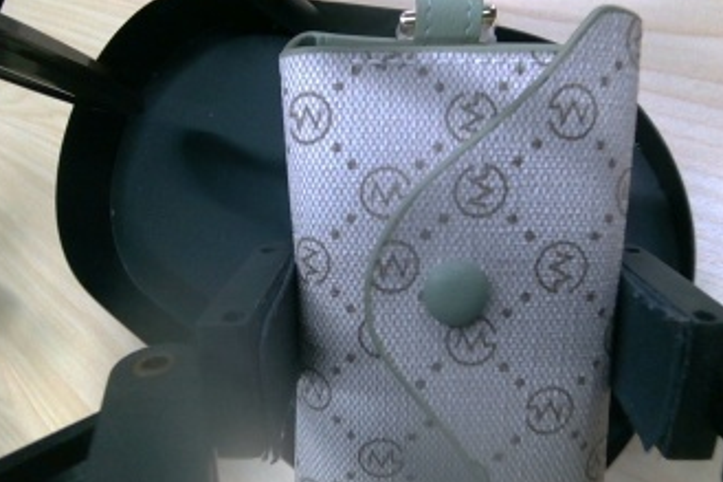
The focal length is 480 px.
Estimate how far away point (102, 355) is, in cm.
25.3
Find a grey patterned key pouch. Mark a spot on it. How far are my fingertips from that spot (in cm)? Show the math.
Where the fingertips would meet: pixel (439, 267), depth ≈ 11.2 cm
Grey patterned key pouch: pixel (453, 282), depth ≈ 6.8 cm
Ahead = object depth - fingertip depth = 6.8 - 11.2 = -4.4 cm
Right of the fingertips ≈ -0.1 cm
Down from the fingertips ≈ 0.0 cm
Straight-line distance = √(ahead² + right² + down²) = √((-4.4)² + (-0.1)² + 0.0²) = 4.4 cm
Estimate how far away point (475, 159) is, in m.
0.066
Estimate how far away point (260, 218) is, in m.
0.213
